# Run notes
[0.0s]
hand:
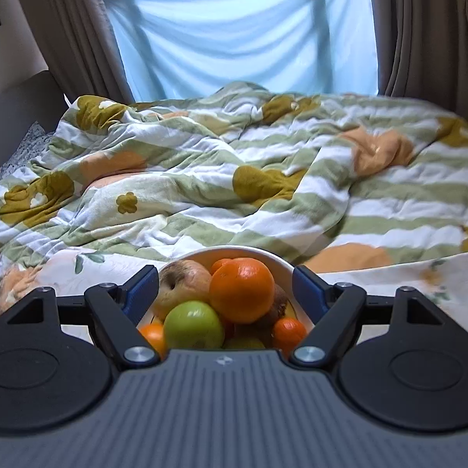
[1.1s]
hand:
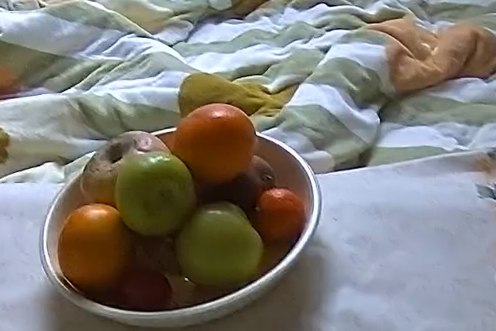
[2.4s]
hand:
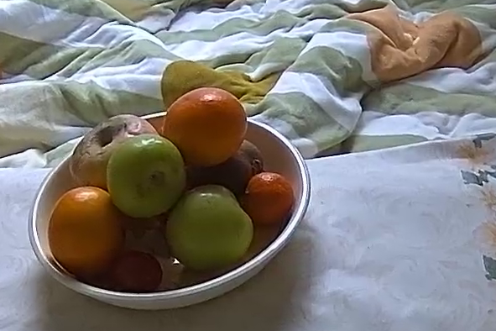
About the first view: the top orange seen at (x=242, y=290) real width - 5.5 cm
